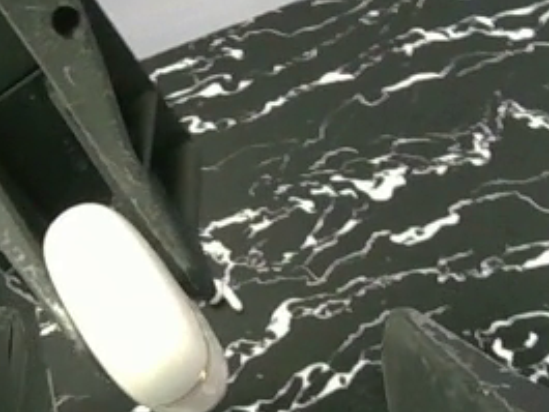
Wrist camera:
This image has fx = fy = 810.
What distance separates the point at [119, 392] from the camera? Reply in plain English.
About 57.6 centimetres.
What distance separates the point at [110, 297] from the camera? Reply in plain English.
About 17.3 centimetres.
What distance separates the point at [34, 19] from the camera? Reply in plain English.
About 20.8 centimetres.
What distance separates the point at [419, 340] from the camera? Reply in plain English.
About 12.2 centimetres.
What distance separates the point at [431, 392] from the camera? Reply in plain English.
About 11.5 centimetres.
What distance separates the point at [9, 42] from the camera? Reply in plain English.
About 23.0 centimetres.
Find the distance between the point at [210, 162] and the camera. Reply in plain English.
68.7 centimetres or so.
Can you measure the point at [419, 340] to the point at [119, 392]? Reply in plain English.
I get 48.7 centimetres.
